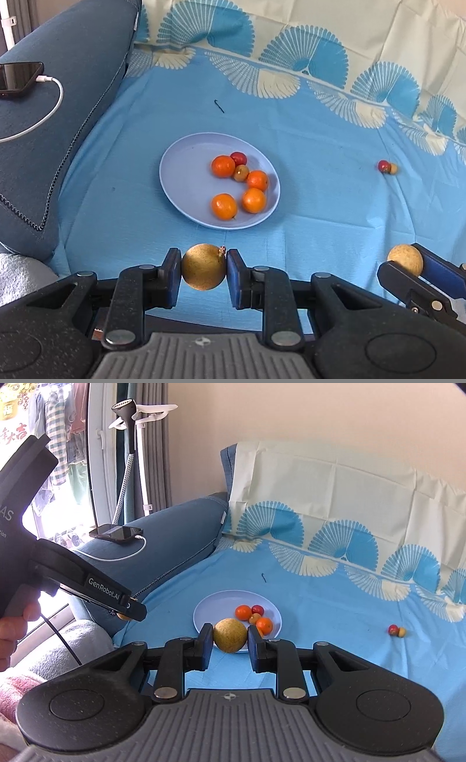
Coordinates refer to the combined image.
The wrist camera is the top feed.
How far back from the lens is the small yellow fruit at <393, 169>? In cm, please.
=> 59.2
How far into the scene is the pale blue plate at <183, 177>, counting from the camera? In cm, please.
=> 44.1
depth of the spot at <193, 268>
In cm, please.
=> 12.8
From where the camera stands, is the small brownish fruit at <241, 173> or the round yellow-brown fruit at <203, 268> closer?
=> round yellow-brown fruit
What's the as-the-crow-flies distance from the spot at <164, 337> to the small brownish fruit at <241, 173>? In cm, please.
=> 40.2
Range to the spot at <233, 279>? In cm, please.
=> 11.0
